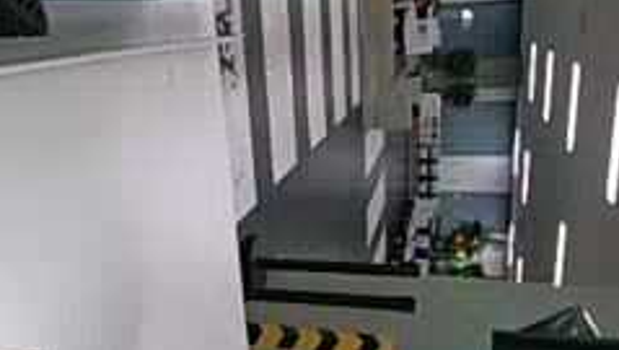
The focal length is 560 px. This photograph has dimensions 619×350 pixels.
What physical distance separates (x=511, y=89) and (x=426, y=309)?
1299.9cm

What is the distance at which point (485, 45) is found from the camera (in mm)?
14728

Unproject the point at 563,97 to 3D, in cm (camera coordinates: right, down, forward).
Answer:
(388.1, -118.8, 909.4)

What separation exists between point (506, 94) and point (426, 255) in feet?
21.448

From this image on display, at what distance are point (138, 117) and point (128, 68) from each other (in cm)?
4.9

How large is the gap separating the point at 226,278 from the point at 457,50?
15048 millimetres

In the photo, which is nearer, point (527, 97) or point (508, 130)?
point (527, 97)

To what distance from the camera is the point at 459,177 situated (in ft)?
51.369

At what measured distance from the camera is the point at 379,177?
8498 mm

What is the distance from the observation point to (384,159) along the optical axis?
890.9cm

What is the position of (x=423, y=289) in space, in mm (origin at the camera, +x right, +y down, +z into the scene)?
(608, 622, 3093)

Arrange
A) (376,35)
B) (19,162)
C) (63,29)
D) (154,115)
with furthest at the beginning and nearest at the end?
1. (376,35)
2. (154,115)
3. (63,29)
4. (19,162)

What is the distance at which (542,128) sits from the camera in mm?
10837

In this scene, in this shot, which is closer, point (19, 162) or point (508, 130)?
point (19, 162)

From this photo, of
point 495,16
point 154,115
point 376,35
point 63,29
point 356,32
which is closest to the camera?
point 63,29

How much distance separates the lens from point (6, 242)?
370 mm

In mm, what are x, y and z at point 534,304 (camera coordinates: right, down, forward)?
(1117, 653, 2894)

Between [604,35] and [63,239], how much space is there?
758.5cm

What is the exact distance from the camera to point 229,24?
2.727 m

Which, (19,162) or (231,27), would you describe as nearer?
(19,162)

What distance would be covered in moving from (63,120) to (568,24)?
31.607 ft

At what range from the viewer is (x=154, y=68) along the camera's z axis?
1.874ft

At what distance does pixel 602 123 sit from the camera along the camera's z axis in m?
6.806
